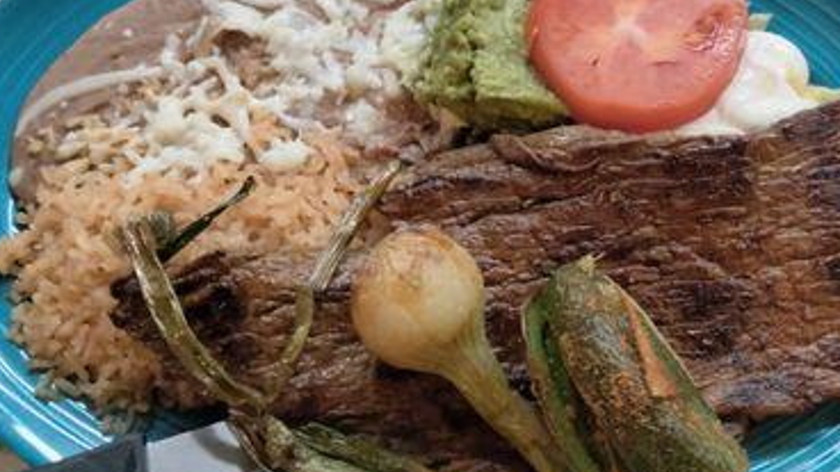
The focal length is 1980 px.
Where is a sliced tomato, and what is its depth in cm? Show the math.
Pixel: (637, 35)
Edge pixels: (528, 44), (747, 26)
Apparent size = sqrt((747 - 528)^2 + (44 - 26)^2) = 220 px
True size: about 7.1 cm
Depth = focal length * true size / apparent size = 1980 * 7.1 / 220 = 63.9 cm
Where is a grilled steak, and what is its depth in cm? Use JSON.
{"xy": [665, 229], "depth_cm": 59.9}
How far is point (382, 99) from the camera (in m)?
0.66
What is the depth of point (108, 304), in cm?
59.7
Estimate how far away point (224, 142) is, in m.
0.63
